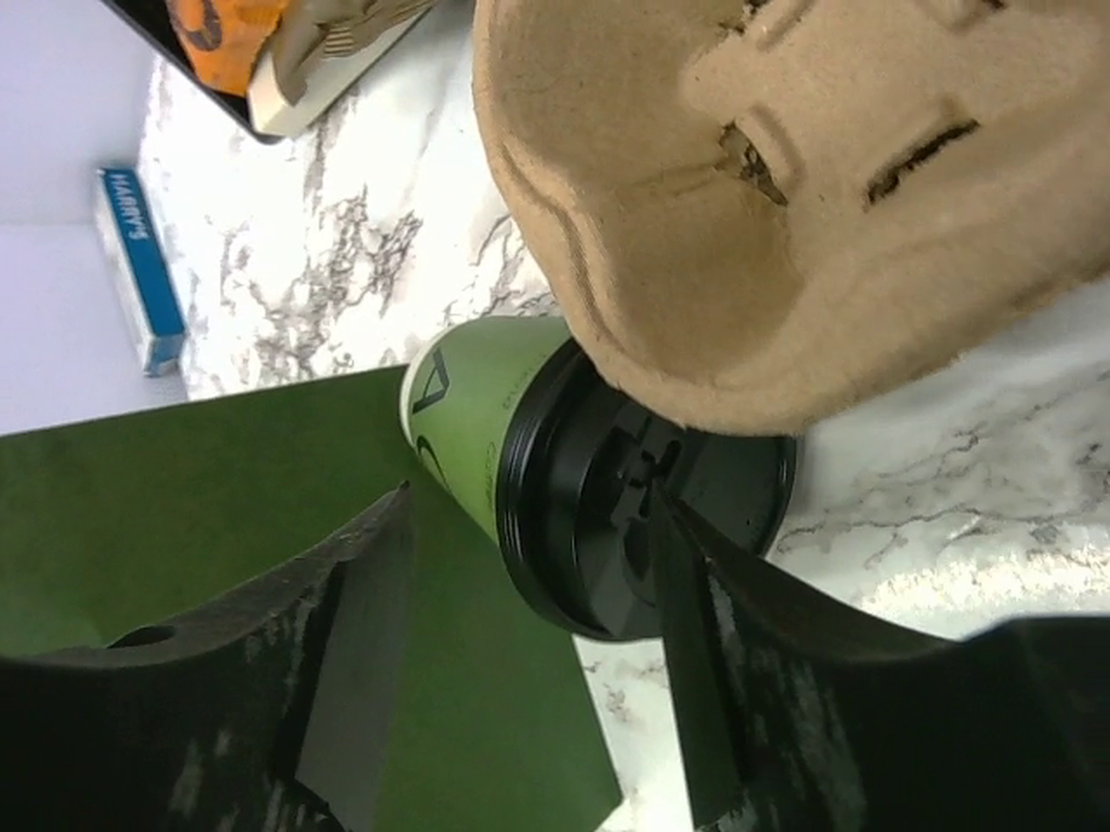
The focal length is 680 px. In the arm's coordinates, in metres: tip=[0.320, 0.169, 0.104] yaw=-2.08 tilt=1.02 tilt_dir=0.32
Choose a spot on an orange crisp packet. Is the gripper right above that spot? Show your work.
Orange crisp packet: at (221, 33)
Going straight down, the gripper lands at: (573, 496)
Offset right in the image: about -0.241 m
Offset up in the image: about 0.147 m
Image right, in the arm's axes = (cos(yaw), sin(yaw)) = (cos(-2.08), sin(-2.08)) = (-0.487, -0.873)
Image up, in the arm's axes = (-sin(yaw), cos(yaw)) = (0.873, -0.487)
Move = offset right * image right + offset up * image up = -0.241 * (-0.487, -0.873) + 0.147 * (0.873, -0.487) = (0.246, 0.139) m
New position = tip + move = (0.320, 0.169) + (0.246, 0.139) = (0.566, 0.308) m
Length of the move = sqrt(0.246^2 + 0.139^2) = 0.283 m
Lined up (within 0.02 m)? 0.283 >= 0.02, so no
